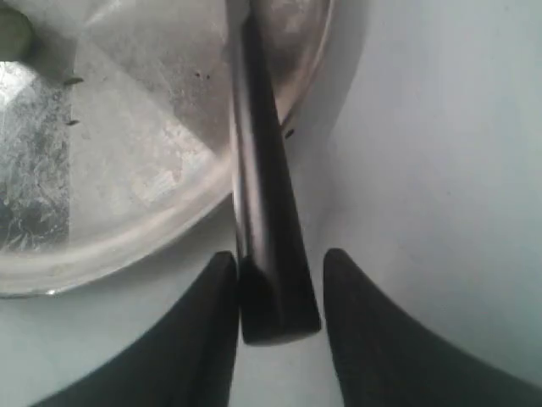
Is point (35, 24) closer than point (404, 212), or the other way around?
point (404, 212)

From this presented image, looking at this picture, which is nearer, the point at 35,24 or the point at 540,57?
the point at 540,57

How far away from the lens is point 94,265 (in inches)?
6.71

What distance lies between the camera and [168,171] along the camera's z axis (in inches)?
6.91

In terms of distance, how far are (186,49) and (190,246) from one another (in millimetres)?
92

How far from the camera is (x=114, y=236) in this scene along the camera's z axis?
0.17 meters

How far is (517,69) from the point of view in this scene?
0.16 metres

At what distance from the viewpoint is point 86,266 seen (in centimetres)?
17.1

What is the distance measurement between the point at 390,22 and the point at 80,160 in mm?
147

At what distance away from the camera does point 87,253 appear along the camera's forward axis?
0.17 metres

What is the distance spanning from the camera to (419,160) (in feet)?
0.51

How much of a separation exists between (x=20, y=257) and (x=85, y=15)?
124 mm

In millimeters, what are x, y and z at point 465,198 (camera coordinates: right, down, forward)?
(68, 5, 147)

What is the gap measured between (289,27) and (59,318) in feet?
0.50

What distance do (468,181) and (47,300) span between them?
0.17 metres

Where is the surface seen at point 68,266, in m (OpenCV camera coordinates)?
(-0.083, 0.034, 0.173)

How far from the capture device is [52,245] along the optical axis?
0.579ft

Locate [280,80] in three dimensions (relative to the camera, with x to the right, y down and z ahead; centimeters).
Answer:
(0.5, -4.3, 17.7)

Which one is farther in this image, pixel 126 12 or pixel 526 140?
pixel 126 12

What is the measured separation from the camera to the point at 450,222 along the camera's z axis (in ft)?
0.48

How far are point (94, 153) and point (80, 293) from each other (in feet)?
0.20
